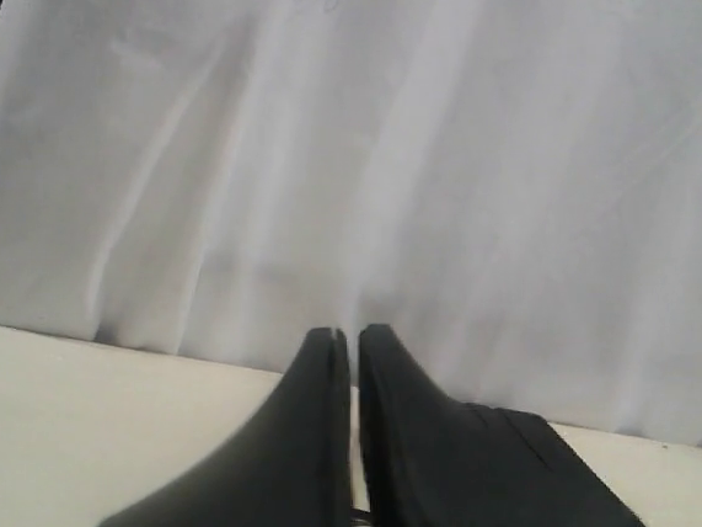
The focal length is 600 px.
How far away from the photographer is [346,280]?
0.69 m

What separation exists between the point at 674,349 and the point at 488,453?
0.88 m

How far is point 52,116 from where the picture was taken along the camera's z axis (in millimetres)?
547

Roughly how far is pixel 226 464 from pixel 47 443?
0.49m

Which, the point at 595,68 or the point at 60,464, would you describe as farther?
the point at 595,68

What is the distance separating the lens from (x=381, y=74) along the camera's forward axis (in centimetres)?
61.7

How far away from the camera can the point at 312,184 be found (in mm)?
642

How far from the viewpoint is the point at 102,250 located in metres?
0.60

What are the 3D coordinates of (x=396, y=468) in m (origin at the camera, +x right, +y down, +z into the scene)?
(0.005, 0.023, 0.069)

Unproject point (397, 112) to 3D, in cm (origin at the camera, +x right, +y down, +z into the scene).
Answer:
(5.0, -16.0, 63.7)

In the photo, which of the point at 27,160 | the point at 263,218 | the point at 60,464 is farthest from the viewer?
the point at 263,218

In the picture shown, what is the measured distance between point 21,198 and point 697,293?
0.81 metres

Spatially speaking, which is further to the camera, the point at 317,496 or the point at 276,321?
the point at 276,321

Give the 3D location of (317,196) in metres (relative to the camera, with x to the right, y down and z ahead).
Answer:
(-0.036, -0.072, 0.649)

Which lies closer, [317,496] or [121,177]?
[317,496]

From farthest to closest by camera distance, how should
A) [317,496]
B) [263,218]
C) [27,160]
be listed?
[263,218], [27,160], [317,496]

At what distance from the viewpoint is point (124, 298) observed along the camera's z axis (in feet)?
2.05

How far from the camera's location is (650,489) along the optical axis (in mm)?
740

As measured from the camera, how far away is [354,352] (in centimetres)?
73.0

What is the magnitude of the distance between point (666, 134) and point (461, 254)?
0.929ft

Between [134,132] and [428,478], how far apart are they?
1.847ft

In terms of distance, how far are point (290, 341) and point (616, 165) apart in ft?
1.44

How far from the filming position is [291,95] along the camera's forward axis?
1.969ft
